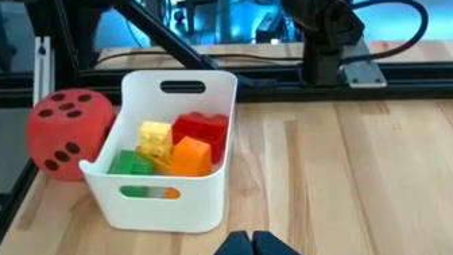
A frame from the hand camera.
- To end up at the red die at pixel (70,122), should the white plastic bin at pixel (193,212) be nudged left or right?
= left
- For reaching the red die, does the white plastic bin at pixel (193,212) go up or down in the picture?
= up
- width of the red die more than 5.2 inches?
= No.
